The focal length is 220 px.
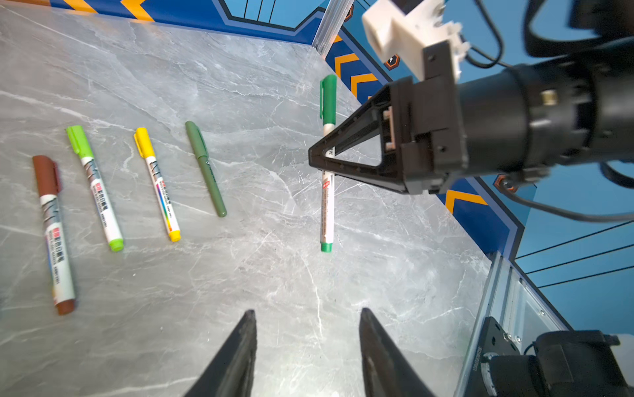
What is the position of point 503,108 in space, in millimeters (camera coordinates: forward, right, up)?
(120, 105, 44)

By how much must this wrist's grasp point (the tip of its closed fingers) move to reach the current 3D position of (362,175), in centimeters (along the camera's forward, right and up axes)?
(6.8, 3.9, 6.4)

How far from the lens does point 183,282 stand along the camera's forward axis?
0.708ft

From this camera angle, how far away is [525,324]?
0.439m

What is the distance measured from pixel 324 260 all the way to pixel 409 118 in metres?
0.213

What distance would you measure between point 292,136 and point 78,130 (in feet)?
0.894

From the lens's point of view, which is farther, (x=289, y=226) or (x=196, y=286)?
(x=289, y=226)

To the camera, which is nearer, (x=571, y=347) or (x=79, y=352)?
(x=79, y=352)

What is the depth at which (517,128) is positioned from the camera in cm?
11.9

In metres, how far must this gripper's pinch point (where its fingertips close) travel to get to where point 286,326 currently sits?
0.166

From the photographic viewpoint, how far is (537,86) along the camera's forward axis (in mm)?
117

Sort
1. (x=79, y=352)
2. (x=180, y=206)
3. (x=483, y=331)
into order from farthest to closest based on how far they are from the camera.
(x=483, y=331), (x=180, y=206), (x=79, y=352)

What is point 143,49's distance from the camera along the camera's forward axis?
0.344 metres

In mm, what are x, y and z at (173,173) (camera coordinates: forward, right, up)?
(266, -163, 23)

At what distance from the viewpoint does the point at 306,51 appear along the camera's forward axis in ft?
2.011

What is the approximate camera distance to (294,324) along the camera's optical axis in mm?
243

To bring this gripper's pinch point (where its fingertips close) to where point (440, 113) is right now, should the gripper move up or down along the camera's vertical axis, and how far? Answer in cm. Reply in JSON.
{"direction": "up", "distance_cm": 9.0}

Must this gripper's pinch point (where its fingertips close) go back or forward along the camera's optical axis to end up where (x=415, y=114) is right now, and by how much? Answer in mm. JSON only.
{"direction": "forward", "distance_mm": 30}

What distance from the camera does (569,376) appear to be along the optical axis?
0.246 meters

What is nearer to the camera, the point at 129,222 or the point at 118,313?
the point at 118,313

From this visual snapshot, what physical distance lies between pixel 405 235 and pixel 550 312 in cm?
40.7

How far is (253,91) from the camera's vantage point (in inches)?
16.39

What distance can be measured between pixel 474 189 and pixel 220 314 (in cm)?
59.1

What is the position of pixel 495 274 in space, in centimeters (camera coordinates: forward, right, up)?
(48.2, 40.2, -16.1)

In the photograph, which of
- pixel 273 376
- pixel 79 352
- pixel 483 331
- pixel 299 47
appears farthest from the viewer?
pixel 299 47

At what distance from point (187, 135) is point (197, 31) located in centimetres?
25.9

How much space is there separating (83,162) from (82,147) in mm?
17
